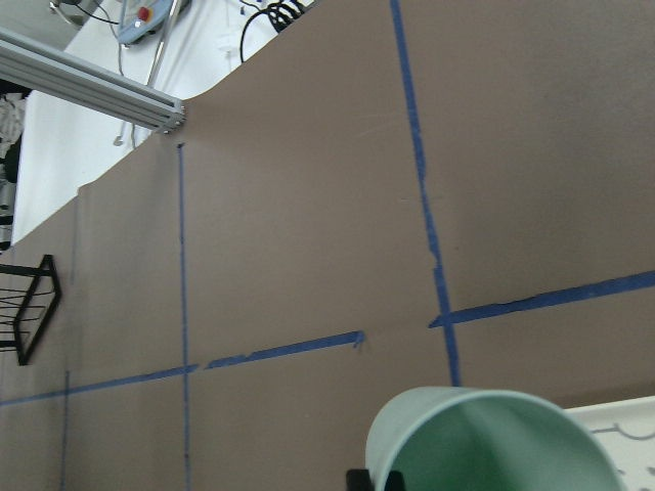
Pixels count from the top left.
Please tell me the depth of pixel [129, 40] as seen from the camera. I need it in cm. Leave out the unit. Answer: 112.1
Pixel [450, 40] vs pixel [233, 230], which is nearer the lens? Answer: pixel [450, 40]
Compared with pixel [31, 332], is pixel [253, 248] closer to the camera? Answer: yes
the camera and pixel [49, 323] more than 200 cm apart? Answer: no
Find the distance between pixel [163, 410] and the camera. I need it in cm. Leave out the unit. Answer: 66.2
